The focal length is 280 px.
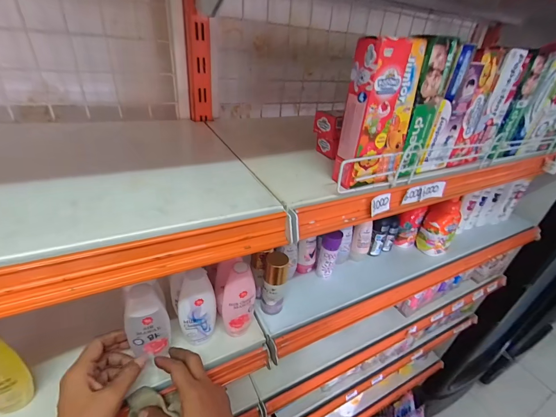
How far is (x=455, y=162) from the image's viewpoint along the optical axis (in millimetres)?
443

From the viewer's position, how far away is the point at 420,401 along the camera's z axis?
4.531 ft

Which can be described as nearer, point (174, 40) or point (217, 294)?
point (217, 294)

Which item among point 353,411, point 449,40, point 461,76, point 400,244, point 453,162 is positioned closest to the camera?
point 449,40

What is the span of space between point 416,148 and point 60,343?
0.590 metres

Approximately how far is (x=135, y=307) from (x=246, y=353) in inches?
7.48

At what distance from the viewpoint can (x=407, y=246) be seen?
65.9cm

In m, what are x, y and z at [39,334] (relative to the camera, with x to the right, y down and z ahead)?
(-0.346, 0.183, 0.403)

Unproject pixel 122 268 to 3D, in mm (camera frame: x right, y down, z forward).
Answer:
(-128, 49, 228)

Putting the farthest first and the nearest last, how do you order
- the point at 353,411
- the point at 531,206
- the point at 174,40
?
the point at 353,411
the point at 531,206
the point at 174,40

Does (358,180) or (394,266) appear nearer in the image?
(358,180)

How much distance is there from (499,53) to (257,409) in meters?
0.712

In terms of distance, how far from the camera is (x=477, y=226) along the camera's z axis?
78.8 centimetres

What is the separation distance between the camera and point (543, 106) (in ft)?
1.592

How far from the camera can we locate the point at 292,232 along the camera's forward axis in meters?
0.291

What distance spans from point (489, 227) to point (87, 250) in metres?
0.966

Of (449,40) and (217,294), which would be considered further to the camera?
(217,294)

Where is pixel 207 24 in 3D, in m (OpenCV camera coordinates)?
(-0.118, -0.310, 0.468)

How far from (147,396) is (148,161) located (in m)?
0.439

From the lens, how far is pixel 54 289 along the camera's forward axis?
0.207 m

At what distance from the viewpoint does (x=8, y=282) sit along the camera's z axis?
7.56 inches

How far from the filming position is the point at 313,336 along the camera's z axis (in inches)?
18.49

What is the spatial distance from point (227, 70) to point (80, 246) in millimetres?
601
